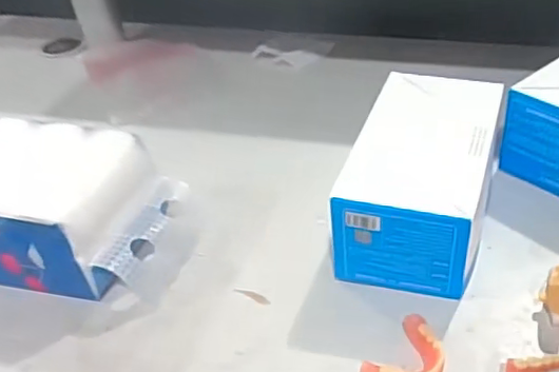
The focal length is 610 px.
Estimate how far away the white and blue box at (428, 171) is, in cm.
48.4
